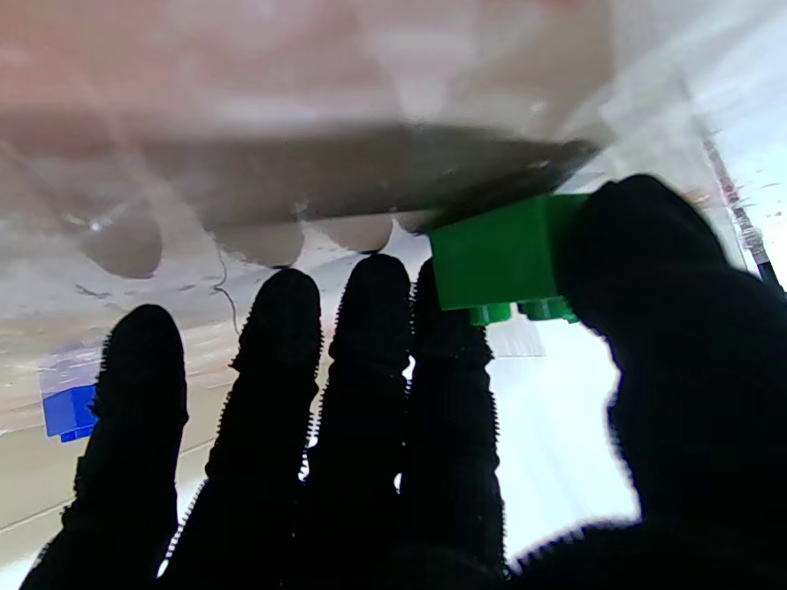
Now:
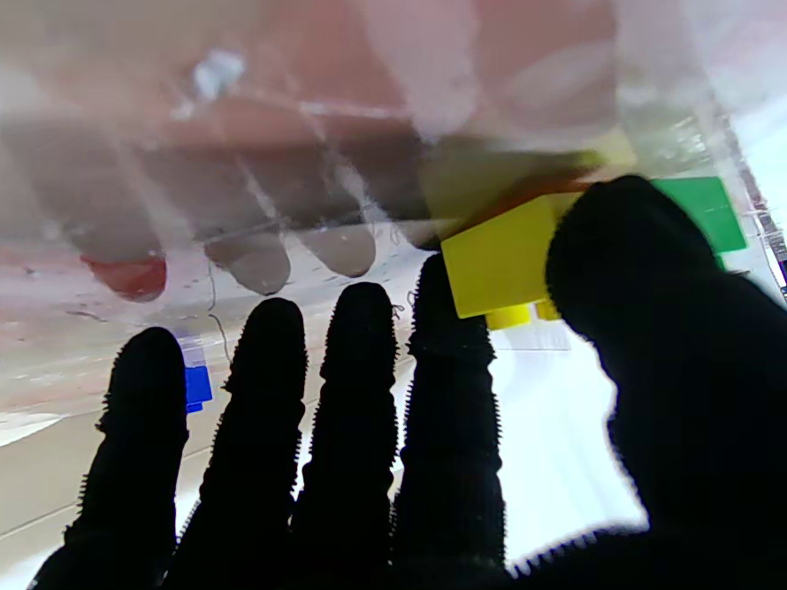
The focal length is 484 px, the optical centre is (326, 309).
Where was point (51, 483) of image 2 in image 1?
out of view
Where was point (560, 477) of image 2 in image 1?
[534, 484]
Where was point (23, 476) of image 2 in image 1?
out of view
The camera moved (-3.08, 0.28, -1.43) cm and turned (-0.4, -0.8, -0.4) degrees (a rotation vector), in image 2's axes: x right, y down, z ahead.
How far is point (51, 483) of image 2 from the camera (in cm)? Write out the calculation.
In image 1: out of view, so can't triangulate
Depth by eye: about 36.3 cm
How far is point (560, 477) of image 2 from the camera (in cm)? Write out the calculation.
In image 1: (534, 484)
Lens distortion: small
With the camera's turn undone = (534, 484) rotated by (0.4, 0.8, 0.4) degrees = (540, 483)
Shift in x = 540 - 560 = -20 px
Pixels from centre = 540 - 326 = 214 px
Depth = (focal length * move right - pixels from centre * move ahead) / shift = (484 * (-3.08) - 214 * (-1.43)) / (-20) = (-1490.72 - (-306.02)) / (-20) = -1184.7 / (-20) = 59.2 cm
